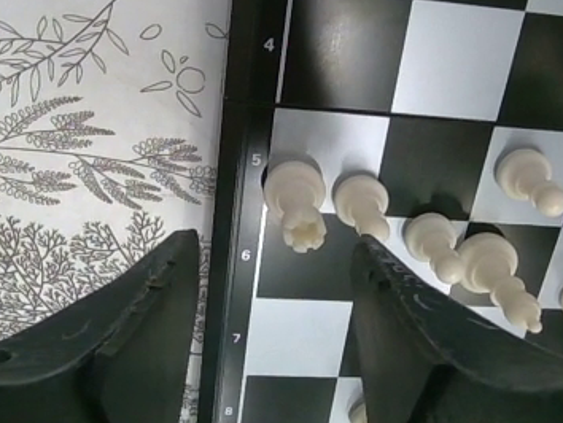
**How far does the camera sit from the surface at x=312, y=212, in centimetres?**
Estimated at 16.3 cm.

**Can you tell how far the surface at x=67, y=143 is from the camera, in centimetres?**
Roughly 18.6 cm.

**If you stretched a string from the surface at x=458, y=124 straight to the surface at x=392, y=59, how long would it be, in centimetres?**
Around 2.9 cm, point to point.

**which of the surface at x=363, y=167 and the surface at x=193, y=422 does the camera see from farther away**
My answer is the surface at x=193, y=422.

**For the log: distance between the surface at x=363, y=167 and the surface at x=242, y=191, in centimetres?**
roughly 3.6 cm

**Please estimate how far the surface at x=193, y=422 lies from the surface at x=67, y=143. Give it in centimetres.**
12.0 cm or so.

